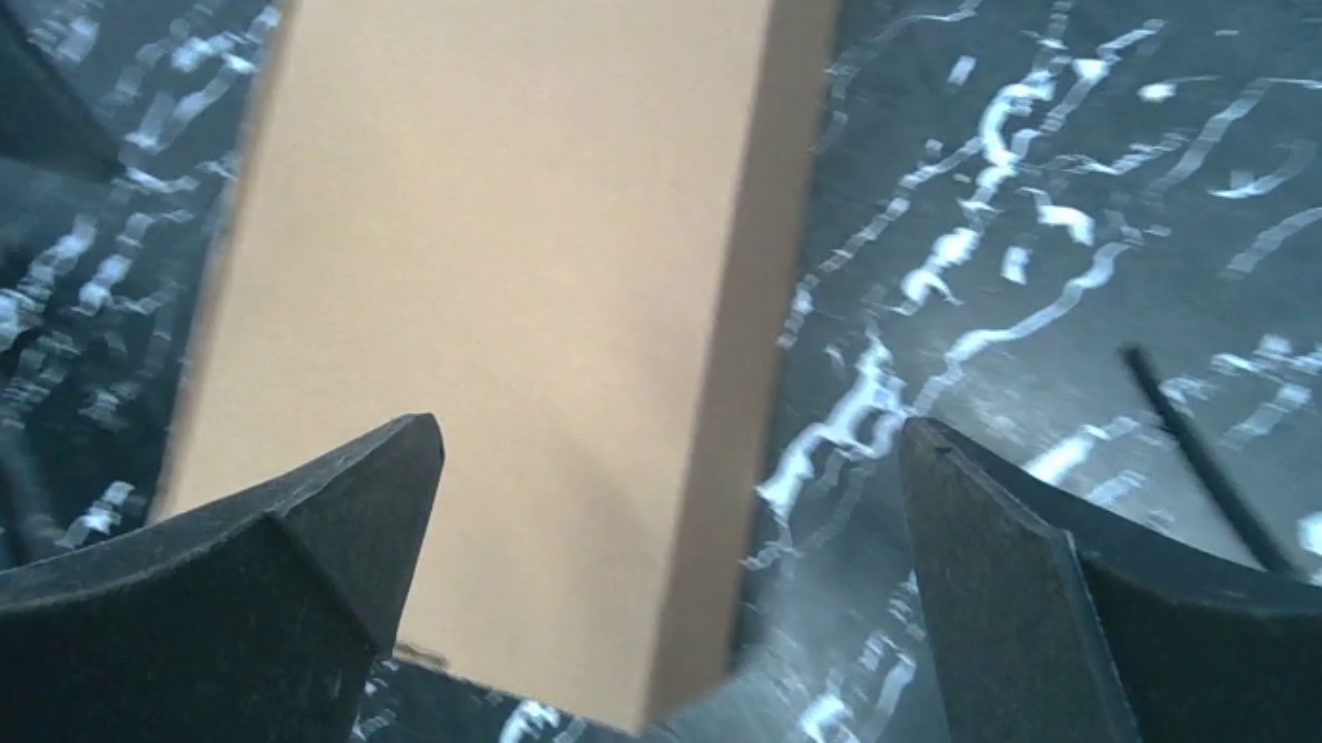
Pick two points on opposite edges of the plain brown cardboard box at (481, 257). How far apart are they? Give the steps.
Actual size ~ 19.5 cm
Endpoints: (234, 214), (786, 311)
Size in pixels = sqrt((786 - 234)**2 + (311 - 214)**2) = 560 px
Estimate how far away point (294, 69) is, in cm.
29.1
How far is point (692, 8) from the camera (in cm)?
24.0
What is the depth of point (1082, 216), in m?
0.254
